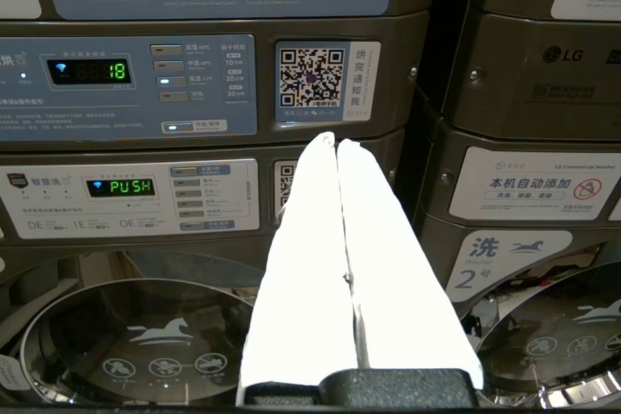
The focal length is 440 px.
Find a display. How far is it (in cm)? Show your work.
Position in the image: (78, 71)
Edges: (50, 72), (129, 70)
Span in pixels = √((129 − 50)² + (72 − 70)²) = 79 px
Physical span ≈ 6.8 cm
Depth = focal length × physical span / span in pixels = 440 × 6.8 / 79 = 37.9 cm
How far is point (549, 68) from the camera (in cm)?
42.5
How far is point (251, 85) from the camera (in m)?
0.411
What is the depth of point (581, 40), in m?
0.408
